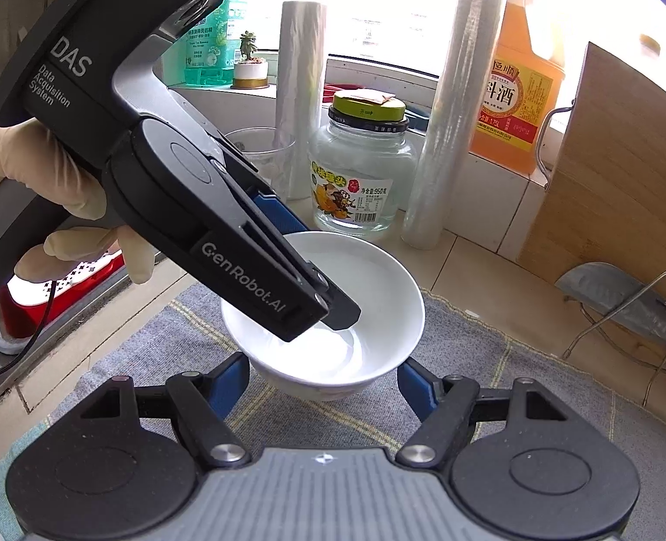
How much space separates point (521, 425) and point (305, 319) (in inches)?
2.73

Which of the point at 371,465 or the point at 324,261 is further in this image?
the point at 324,261

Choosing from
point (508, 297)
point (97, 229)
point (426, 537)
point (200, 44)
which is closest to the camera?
point (426, 537)

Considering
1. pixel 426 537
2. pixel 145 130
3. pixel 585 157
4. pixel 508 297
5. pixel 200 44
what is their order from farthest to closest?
pixel 200 44 > pixel 508 297 > pixel 585 157 > pixel 145 130 > pixel 426 537

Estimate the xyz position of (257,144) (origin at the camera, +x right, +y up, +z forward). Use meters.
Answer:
(-0.083, 0.142, 0.337)

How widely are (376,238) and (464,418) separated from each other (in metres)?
0.29

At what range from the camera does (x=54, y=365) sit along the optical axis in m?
0.19

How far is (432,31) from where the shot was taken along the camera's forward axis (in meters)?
0.37

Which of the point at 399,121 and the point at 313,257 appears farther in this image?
the point at 399,121

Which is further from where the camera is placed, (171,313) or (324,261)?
(171,313)

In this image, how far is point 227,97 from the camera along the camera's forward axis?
459 mm

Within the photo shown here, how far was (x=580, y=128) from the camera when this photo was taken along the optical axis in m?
0.21

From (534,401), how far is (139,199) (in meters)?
0.11

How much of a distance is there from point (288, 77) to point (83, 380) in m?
0.35

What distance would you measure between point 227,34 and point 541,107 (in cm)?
50.0

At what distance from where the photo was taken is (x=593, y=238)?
22.4cm

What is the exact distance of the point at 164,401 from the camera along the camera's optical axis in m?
0.09

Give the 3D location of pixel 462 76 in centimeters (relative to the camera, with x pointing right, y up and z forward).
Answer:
(11.7, 17.4, 23.5)

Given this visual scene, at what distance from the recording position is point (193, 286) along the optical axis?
0.27m

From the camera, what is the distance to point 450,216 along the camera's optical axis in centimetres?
38.1

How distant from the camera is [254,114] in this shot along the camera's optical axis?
452 millimetres

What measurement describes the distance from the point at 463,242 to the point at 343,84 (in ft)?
1.03

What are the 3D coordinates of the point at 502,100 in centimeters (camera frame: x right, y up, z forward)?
(18.2, 18.4, 27.7)
